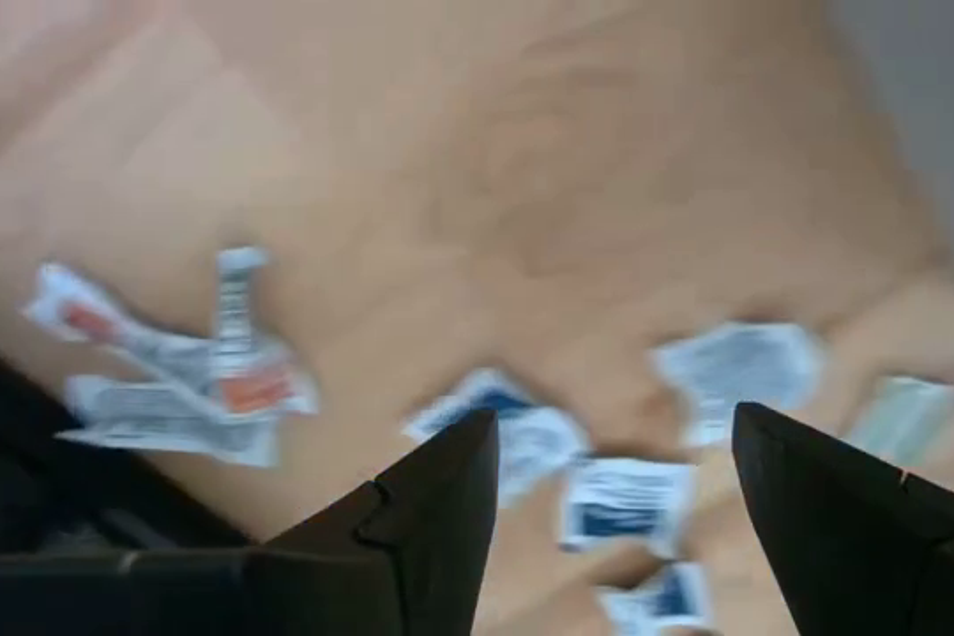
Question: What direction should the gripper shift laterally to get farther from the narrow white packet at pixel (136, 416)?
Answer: right

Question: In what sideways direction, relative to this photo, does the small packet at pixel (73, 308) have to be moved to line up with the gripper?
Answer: right

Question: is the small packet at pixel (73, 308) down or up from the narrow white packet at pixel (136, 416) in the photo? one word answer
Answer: up

